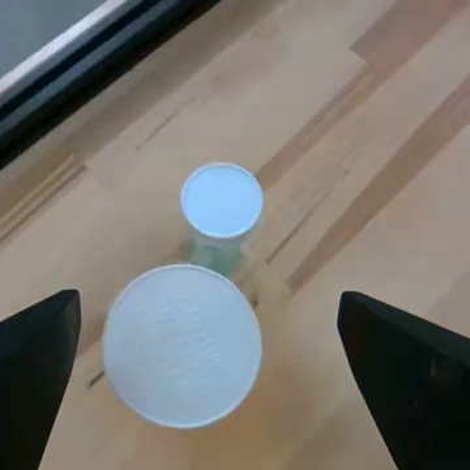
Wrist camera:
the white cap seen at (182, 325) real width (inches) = 1.7
